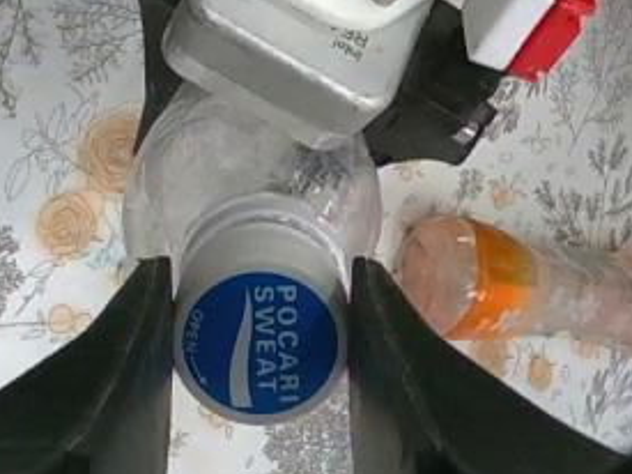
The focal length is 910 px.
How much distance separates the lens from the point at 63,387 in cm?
9.2

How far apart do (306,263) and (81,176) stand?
29.0 cm

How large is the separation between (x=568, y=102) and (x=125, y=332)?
0.485 meters

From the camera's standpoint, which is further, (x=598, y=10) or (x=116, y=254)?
(x=598, y=10)

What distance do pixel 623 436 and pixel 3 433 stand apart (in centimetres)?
54.7

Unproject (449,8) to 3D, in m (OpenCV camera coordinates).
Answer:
(0.025, -0.043, 0.169)

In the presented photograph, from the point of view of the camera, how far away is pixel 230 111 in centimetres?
17.3

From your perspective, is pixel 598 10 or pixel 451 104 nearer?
pixel 451 104

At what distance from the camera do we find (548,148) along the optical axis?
21.39 inches

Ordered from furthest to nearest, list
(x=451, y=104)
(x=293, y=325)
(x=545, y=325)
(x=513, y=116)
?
(x=513, y=116) > (x=545, y=325) > (x=451, y=104) > (x=293, y=325)

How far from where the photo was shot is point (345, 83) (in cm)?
15.8

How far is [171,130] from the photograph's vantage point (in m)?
0.180

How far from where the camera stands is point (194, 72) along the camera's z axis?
0.166m

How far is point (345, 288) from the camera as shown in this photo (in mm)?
156

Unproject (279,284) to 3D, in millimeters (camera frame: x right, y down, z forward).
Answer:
(-6, 7, 140)

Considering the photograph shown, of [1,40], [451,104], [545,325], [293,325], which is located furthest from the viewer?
[545,325]

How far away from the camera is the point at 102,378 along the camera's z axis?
0.310 feet

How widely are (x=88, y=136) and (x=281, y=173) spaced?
26.1 centimetres

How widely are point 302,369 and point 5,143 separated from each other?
11.44 inches

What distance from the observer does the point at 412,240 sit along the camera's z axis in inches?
19.02

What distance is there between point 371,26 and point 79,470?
0.108 meters

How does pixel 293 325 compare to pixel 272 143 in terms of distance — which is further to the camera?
pixel 272 143

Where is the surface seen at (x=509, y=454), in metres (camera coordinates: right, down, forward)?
(0.016, 0.018, 0.076)
